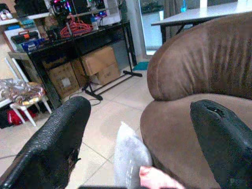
(1) distance from camera to the spot at <228, 28>?
Solution: 28.2 inches.
(2) distance from camera to the spot at <175, 139>?
Solution: 22.8 inches.
(3) distance from camera to the spot at <75, 91>?
Solution: 80.8 inches.
(4) distance from camera to the spot at <191, 163>?
Solution: 19.8 inches.
(5) distance from camera to the spot at <233, 162>?
Solution: 2.5 inches.
(6) distance from camera to the spot at <177, 42>?
Solution: 31.2 inches.
(7) What distance separates the spot at <13, 66> from the camera?
Solution: 69.1 inches.
(8) How distant is the spot at <191, 163> from the spot at <177, 42>?
Solution: 22.1 inches.
